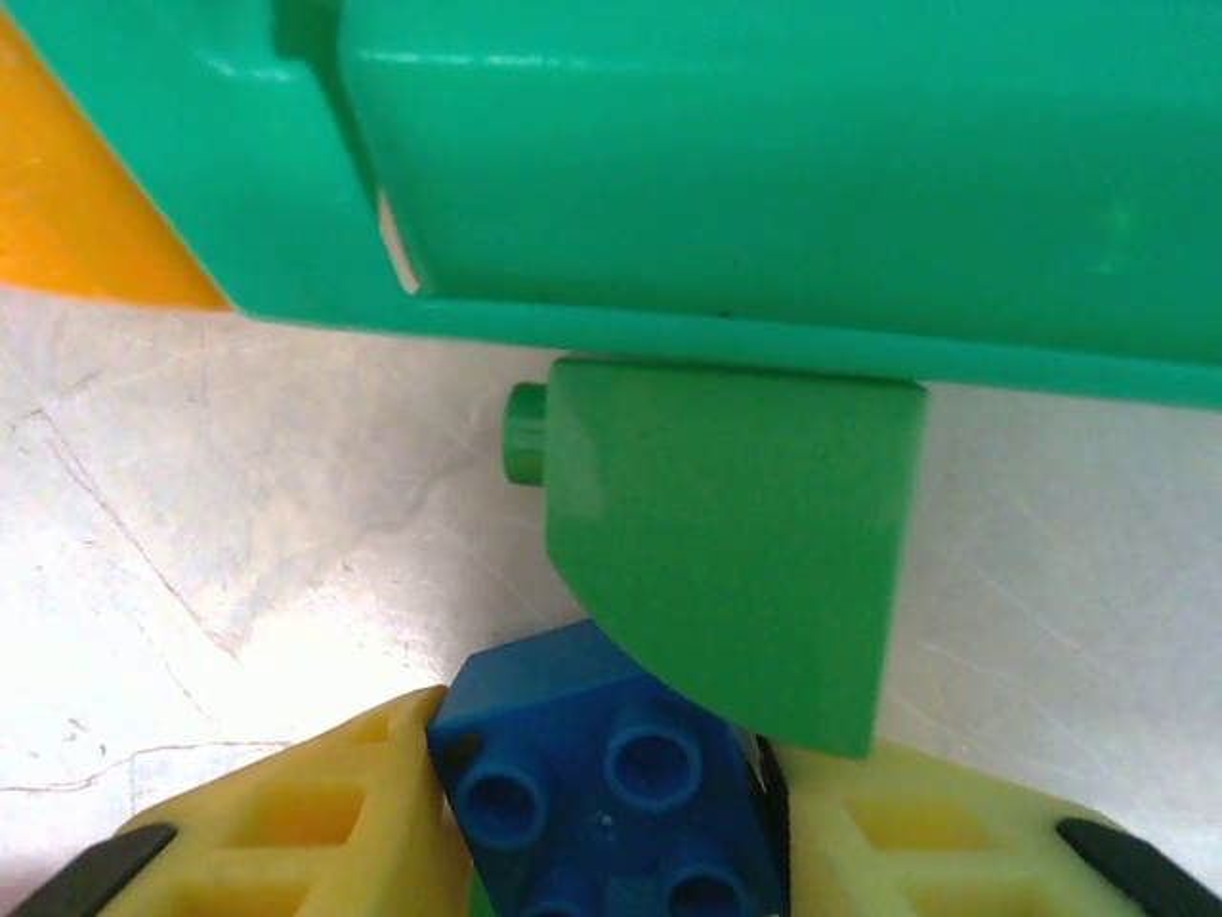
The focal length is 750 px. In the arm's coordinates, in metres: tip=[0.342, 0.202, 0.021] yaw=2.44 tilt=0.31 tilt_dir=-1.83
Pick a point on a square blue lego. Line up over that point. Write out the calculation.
Square blue lego: at (608, 801)
Where the gripper would land: (614, 744)
Gap right in the picture ~ 0.002 m
Gap up in the picture ~ 0.004 m
Picture right, in the arm's axes = (cos(yaw), sin(yaw)) = (cos(2.44), sin(2.44)) = (-0.764, 0.645)
Picture up, in the arm's axes = (-sin(yaw), cos(yaw)) = (-0.645, -0.764)
Move = gap right * picture right + gap up * picture up = 0.002 * (-0.764, 0.645) + 0.004 * (-0.645, -0.764) = (-0.004, -0.002) m
Target = tip + move = (0.342, 0.202) + (-0.004, -0.002) = (0.338, 0.200) m
Distance to move = sqrt((-0.004)**2 + (-0.002)**2) = 0.004 m
Lined up before moving (within 0.02 m)? 0.004 < 0.02, so yes
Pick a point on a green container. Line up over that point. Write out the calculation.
Green container: at (902, 190)
Where the gripper would land: (614, 744)
Gap right in the picture ~ 0.022 m
Gap up in the picture ~ 0.059 m
Picture right, in the arm's axes = (cos(yaw), sin(yaw)) = (cos(2.44), sin(2.44)) = (-0.764, 0.645)
Picture up, in the arm's axes = (-sin(yaw), cos(yaw)) = (-0.645, -0.764)
Move = gap right * picture right + gap up * picture up = 0.022 * (-0.764, 0.645) + 0.059 * (-0.645, -0.764) = (-0.055, -0.031) m
Target = tip + move = (0.342, 0.202) + (-0.055, -0.031) = (0.287, 0.171) m
Distance to move = sqrt((-0.055)**2 + (-0.031)**2) = 0.063 m
Lined up before moving (within 0.02 m)? 0.063 >= 0.02, so no
